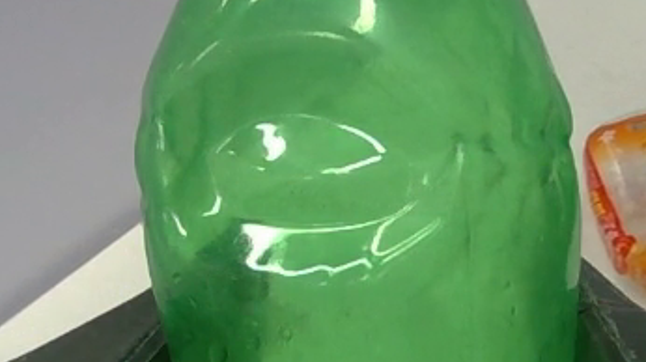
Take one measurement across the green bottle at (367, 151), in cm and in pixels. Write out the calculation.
Physical span: about 4.8 cm
Edge pixels: (137, 151), (568, 151)
Span in the image = 568 - 137 = 431 px
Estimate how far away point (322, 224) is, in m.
0.080
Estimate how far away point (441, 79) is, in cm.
8.3
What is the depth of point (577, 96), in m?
0.751
